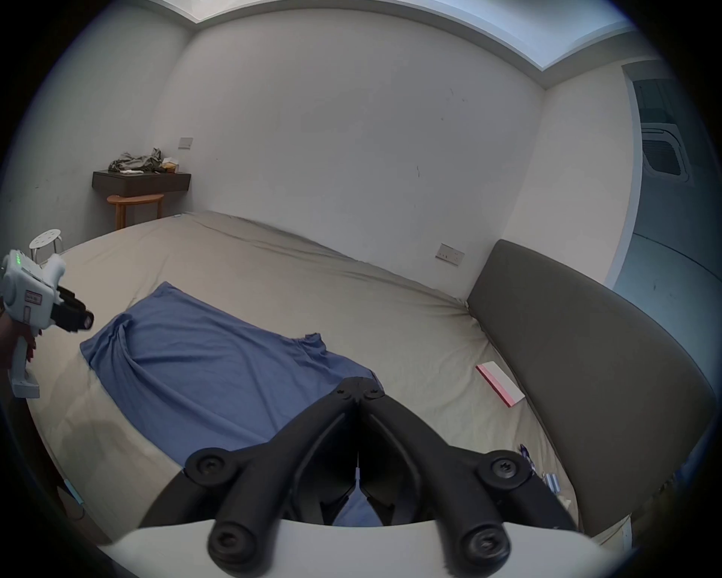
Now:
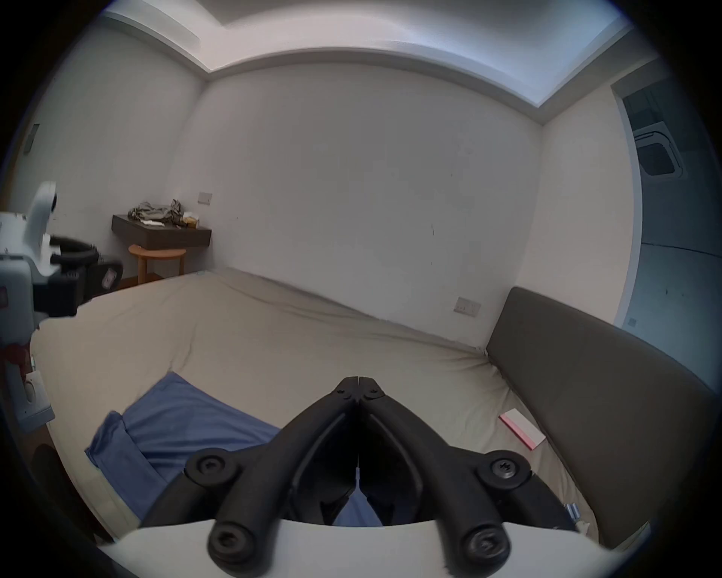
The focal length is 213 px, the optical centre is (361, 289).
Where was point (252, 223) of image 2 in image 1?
[232, 164]
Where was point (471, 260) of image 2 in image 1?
[457, 207]
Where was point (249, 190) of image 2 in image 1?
[230, 131]
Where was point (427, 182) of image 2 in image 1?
[416, 124]
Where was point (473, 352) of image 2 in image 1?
[453, 302]
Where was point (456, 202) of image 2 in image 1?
[445, 147]
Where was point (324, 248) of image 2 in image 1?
[303, 187]
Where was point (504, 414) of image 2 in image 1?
[482, 365]
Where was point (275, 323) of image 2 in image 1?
[247, 257]
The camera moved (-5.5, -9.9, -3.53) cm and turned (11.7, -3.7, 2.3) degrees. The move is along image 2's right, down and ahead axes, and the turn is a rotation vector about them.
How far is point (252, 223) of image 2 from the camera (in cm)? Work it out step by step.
Match in image 1: (232, 164)
Lens distortion: too large to triangulate
Depth by eye ≈ 138.8 cm
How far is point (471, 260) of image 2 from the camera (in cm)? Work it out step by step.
Match in image 1: (457, 207)
Lens distortion: too large to triangulate
Depth by eye ≈ 125.0 cm
